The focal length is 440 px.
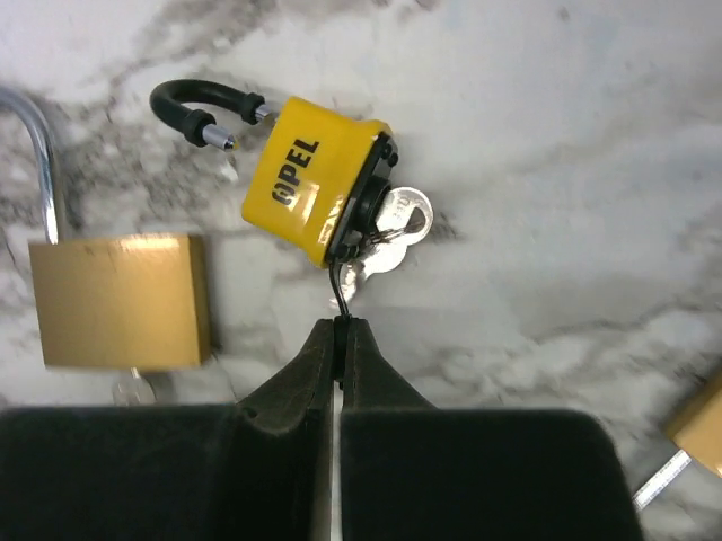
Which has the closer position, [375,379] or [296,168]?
[375,379]

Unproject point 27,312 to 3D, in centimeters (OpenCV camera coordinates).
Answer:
(-14.2, 1.7, 18.5)

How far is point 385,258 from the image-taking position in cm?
15.8

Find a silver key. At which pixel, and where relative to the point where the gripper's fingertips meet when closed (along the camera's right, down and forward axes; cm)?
(397, 218), offset (1.8, -3.8, 0.4)

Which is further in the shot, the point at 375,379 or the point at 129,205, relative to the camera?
the point at 129,205

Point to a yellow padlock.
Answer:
(319, 188)

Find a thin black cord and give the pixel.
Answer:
(337, 295)

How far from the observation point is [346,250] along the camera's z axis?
0.145 meters

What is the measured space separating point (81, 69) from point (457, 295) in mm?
169

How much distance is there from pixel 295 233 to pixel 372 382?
0.209 ft

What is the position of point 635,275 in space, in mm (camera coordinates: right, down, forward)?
(97, 1, 157)

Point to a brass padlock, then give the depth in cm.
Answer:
(119,299), 16.2 cm

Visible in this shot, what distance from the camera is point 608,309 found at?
15.9 cm

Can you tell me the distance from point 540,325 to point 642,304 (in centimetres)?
3.6

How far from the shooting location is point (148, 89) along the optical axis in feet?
0.552

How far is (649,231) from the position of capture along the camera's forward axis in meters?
0.154

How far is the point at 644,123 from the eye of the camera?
0.494 ft

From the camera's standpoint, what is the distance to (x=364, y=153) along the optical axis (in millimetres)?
133

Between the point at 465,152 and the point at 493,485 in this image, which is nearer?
the point at 493,485

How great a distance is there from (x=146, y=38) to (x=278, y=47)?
0.052 m

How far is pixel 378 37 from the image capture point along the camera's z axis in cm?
15.7
